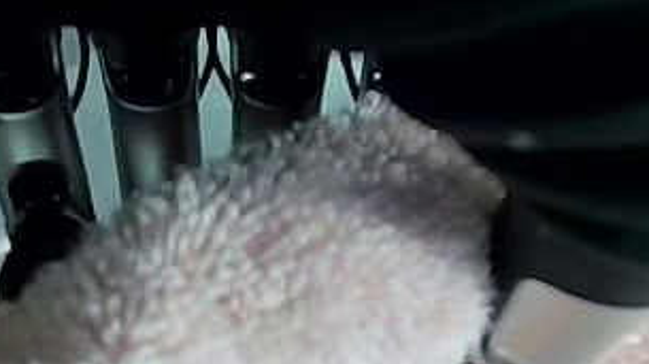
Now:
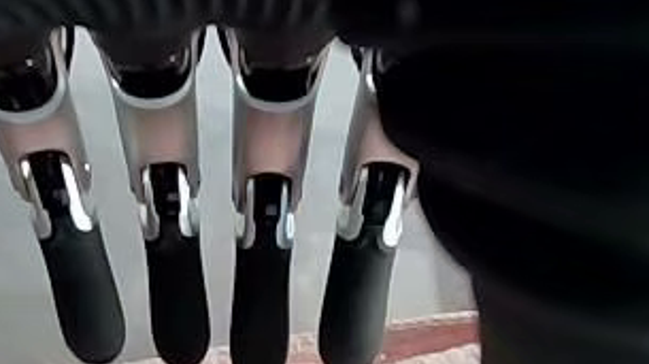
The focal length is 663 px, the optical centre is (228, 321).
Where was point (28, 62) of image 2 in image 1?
on the gripper
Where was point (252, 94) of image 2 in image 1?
on the gripper
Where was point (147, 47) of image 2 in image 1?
on the gripper
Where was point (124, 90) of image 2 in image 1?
on the gripper
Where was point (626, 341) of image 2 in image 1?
on the gripper
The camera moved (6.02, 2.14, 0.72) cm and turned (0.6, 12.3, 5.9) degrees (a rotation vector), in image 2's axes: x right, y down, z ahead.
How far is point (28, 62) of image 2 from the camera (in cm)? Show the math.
Same point in image 1: it moves with the camera, so can't triangulate
Estimated depth ≈ 10.7 cm
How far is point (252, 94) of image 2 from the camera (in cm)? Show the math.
Same point in image 1: it moves with the camera, so can't triangulate
Estimated depth ≈ 12.3 cm
